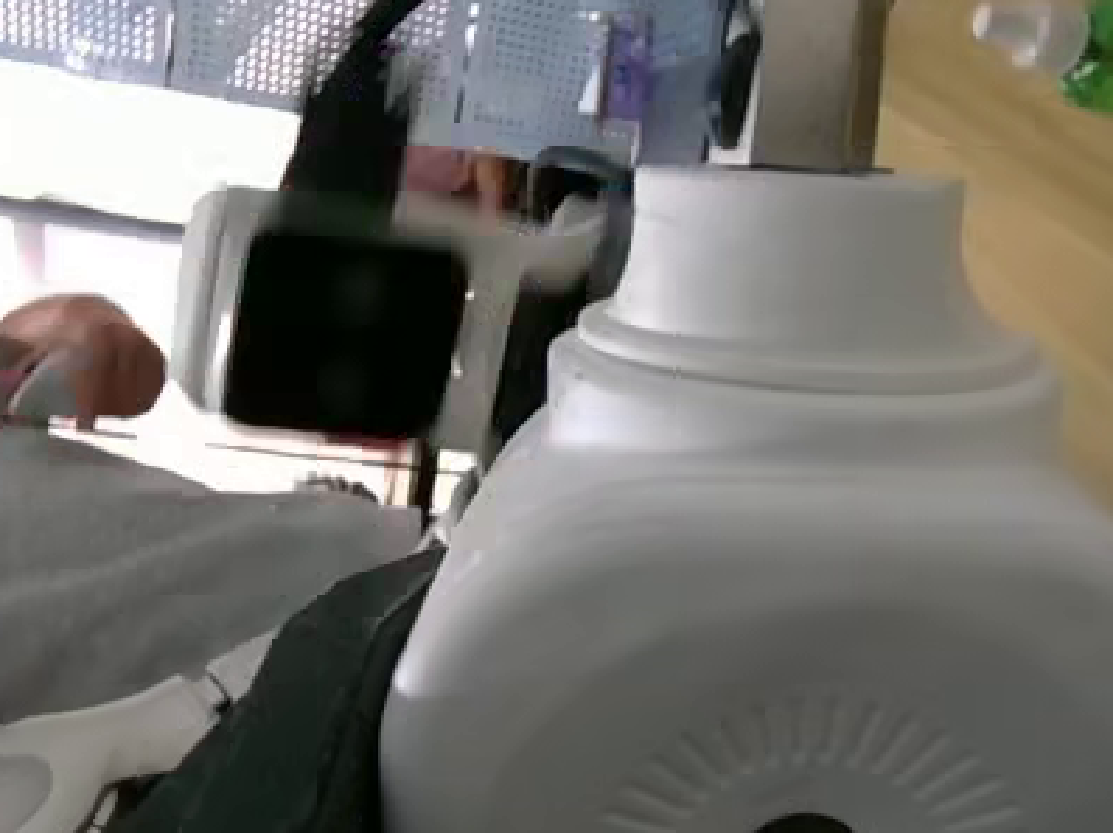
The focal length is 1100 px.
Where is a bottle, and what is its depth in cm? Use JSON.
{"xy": [1108, 46], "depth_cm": 41.8}
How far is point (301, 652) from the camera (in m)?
0.08
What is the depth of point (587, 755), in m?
0.07
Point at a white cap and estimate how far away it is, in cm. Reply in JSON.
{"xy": [1041, 32], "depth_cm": 40.9}
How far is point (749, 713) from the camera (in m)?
0.07
